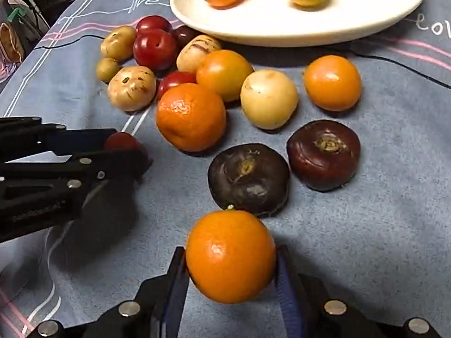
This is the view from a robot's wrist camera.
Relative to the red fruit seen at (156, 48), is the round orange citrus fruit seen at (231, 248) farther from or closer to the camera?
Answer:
Closer
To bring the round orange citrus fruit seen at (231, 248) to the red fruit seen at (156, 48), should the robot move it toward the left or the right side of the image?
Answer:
Left
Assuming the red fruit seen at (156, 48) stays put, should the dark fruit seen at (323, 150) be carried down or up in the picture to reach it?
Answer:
Up
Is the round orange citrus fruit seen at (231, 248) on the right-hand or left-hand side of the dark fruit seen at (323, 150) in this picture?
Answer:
Left
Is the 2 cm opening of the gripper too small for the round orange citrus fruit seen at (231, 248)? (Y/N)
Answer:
Y
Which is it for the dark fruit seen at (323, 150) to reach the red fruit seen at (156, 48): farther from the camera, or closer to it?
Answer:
Farther
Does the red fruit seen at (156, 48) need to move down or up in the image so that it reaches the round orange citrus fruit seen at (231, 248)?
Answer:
Down
